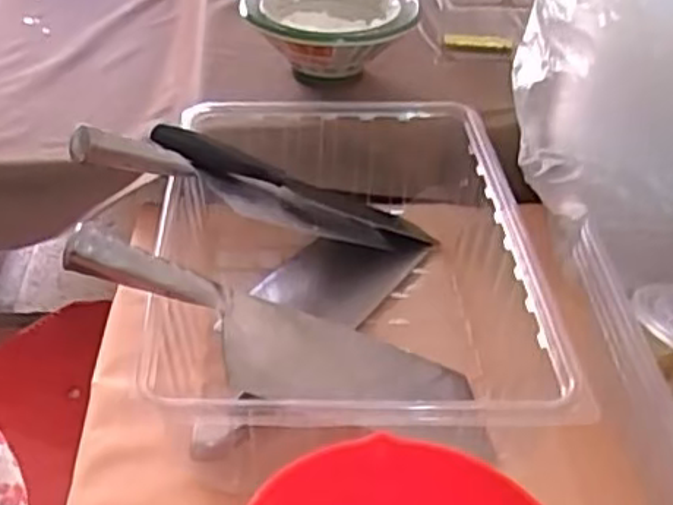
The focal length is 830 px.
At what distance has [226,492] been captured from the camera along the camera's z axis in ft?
1.827

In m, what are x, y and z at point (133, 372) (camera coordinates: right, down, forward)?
(-0.165, 0.098, 0.662)

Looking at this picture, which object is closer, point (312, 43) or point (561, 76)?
point (561, 76)

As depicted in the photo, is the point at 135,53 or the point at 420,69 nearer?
the point at 420,69

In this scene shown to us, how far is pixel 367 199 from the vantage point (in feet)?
2.753

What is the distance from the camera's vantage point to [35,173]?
35.45 inches

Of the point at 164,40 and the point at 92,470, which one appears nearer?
the point at 92,470

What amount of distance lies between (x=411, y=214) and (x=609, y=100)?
0.842 ft

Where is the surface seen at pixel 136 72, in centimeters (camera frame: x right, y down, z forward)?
(-27.1, -24.5, 110.6)

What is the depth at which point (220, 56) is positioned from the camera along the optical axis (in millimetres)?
964

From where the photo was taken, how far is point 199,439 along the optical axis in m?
0.572

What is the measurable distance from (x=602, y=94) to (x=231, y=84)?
0.454 metres

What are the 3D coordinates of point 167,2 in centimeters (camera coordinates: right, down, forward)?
(-26.2, -38.8, 126.8)

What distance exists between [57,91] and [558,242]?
0.657 metres

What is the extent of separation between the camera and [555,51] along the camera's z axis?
2.242 ft

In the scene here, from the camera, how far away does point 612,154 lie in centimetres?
67.1

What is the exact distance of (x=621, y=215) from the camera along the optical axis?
64.4 centimetres

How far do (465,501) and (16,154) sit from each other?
68.0 cm

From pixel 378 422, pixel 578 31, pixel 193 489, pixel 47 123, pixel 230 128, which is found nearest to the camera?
pixel 378 422

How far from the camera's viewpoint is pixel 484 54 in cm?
98.1

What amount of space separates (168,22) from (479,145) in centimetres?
64.2

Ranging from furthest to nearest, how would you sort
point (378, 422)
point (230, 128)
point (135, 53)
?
point (135, 53) → point (230, 128) → point (378, 422)

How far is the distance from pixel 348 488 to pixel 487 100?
0.574m
